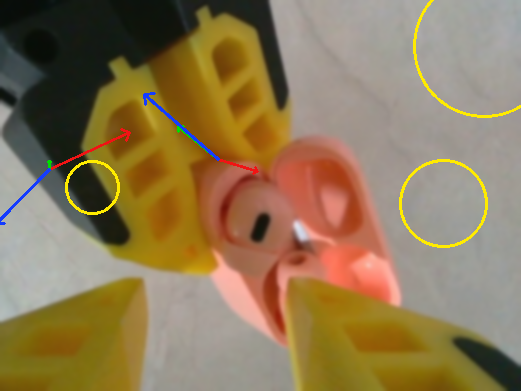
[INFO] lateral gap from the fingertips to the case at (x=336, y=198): Right by 3cm.
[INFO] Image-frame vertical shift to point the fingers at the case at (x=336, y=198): Up.
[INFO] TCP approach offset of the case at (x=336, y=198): 2cm.
